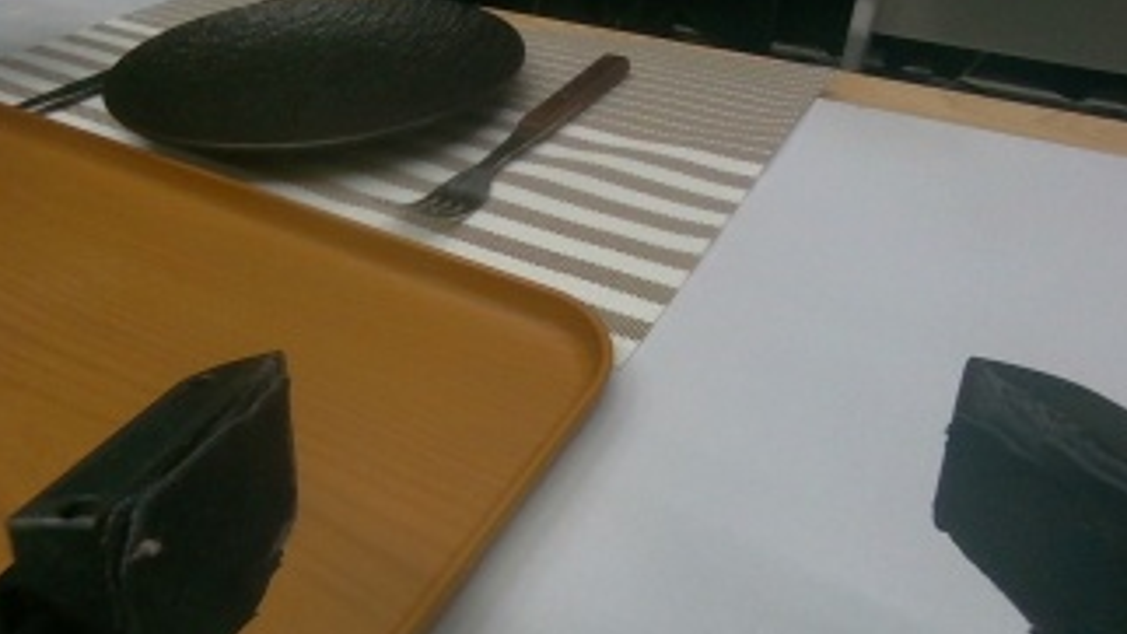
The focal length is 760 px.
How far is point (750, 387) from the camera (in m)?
0.236
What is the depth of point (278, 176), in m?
0.335
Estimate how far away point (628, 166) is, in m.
0.341
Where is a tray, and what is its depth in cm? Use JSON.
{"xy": [36, 267], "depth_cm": 28.5}
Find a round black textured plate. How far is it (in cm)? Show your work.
Pixel: (330, 68)
Edge pixels: (105, 83), (518, 60)
Size in the image = sqrt((518 - 105)**2 + (83 - 60)**2) = 414 px
Real size ~ 20.4 cm
Depth = focal length * real size / size in the image = 760 * 20.4 / 414 = 37.4 cm
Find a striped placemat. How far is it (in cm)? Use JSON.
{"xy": [603, 218], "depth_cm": 30.9}
